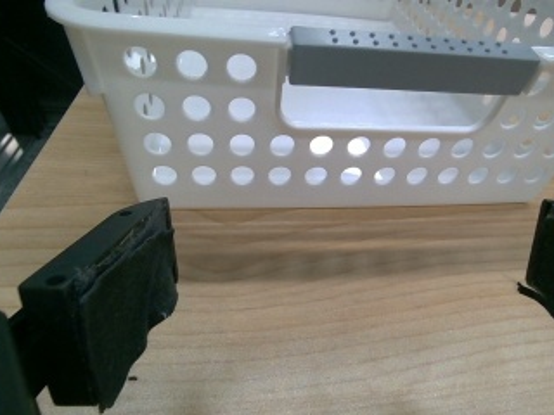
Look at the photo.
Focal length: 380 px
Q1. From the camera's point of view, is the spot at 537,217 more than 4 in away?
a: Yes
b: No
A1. a

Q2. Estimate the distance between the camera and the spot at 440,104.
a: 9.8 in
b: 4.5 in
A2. a

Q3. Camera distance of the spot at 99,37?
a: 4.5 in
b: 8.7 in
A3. a

